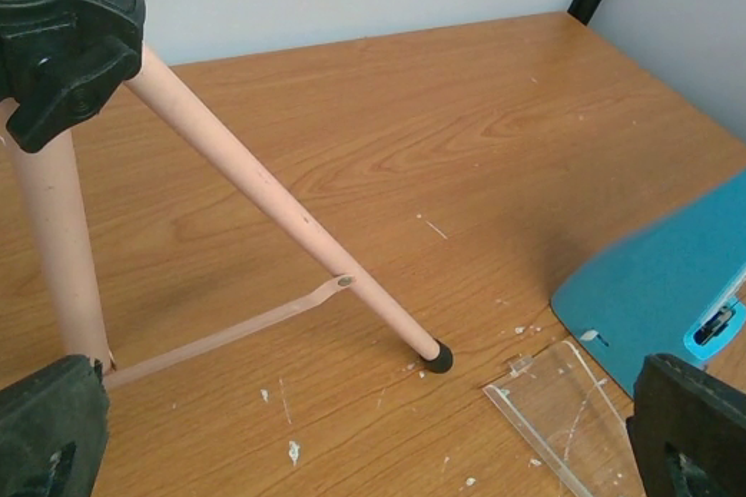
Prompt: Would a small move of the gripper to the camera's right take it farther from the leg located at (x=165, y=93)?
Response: yes

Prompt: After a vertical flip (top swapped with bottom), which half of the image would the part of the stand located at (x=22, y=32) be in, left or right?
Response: left

